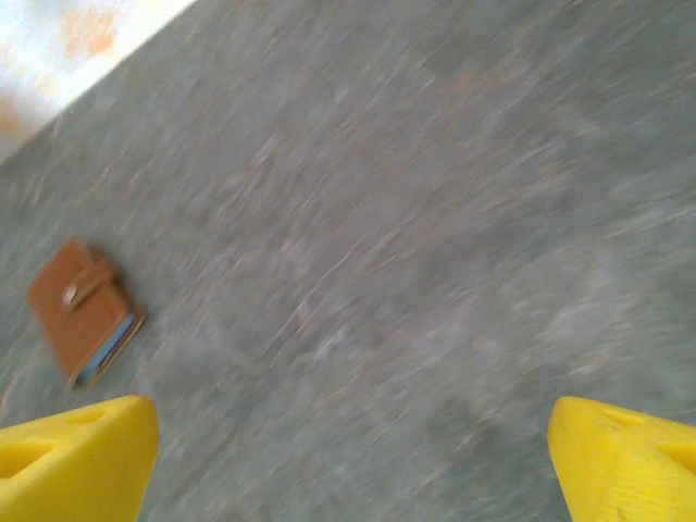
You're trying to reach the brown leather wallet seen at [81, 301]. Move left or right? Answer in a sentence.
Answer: The lateral correction needed for the brown leather wallet seen at [81, 301] is to the left.
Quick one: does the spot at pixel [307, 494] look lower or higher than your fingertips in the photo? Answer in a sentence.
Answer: The spot at pixel [307, 494] is lower in the photo.
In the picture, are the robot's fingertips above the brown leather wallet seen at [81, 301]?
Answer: No.
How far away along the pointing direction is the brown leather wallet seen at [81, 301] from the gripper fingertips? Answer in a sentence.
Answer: For the fingertips to be even with the brown leather wallet seen at [81, 301], the arm must advance 20.8 cm.
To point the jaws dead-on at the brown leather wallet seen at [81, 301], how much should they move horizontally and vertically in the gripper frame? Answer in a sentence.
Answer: The sideways and vertical offset from the gripper's axis to the brown leather wallet seen at [81, 301] is 20.9 cm to the left and 10.0 cm down.
